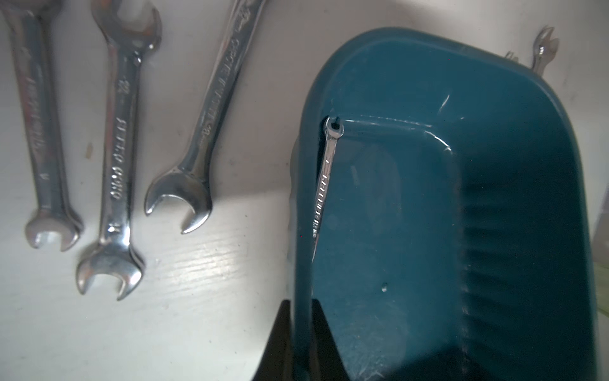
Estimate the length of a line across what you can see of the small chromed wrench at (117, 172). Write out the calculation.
Real span ≈ 12.3 cm
Opposite edges: (111, 274), (126, 24)
Span in the image = √((126 - 111)² + (274 - 24)²) = 250 px
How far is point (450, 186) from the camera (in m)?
0.165
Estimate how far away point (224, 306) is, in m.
0.153
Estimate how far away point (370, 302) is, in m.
0.146
